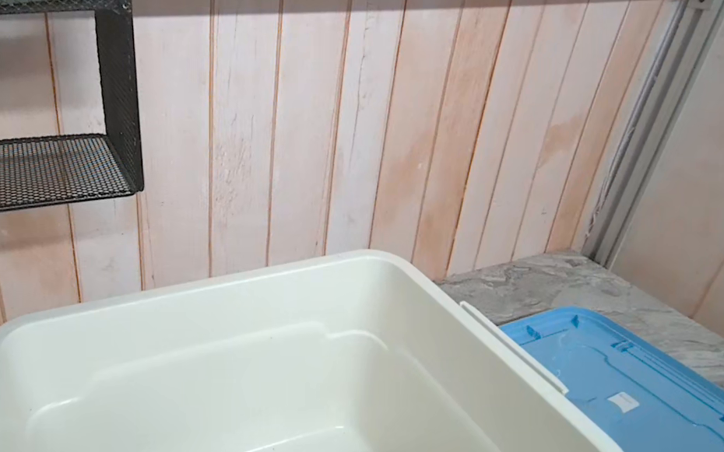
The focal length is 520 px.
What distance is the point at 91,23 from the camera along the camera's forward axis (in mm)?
391

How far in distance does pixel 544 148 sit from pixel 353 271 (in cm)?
43.7

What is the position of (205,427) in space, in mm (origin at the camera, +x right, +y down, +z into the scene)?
(-132, 160, 421)

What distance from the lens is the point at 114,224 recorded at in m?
0.466

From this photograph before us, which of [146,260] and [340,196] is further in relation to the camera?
[340,196]

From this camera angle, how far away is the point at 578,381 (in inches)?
25.02

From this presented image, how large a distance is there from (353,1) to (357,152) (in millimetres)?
149

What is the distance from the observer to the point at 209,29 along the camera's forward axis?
0.453 meters

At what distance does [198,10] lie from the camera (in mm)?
441

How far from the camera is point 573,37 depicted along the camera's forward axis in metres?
0.725

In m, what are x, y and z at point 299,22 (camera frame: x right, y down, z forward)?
(-0.063, -0.181, 0.504)

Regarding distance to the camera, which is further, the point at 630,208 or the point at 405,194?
the point at 630,208

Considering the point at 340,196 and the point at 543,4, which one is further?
the point at 543,4

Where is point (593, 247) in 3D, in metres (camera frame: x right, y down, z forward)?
(0.336, 0.032, 0.929)

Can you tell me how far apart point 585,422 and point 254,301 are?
0.221m

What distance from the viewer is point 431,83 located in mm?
629

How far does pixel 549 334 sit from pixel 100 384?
533 mm

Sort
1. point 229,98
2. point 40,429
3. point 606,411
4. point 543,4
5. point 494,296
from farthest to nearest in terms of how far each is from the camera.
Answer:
point 494,296, point 543,4, point 606,411, point 229,98, point 40,429

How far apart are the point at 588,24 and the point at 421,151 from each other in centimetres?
24.9

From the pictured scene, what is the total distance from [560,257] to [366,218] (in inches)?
14.21

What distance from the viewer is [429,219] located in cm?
71.9

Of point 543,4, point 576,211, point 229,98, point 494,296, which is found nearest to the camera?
point 229,98

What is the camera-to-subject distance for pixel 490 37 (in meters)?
0.651
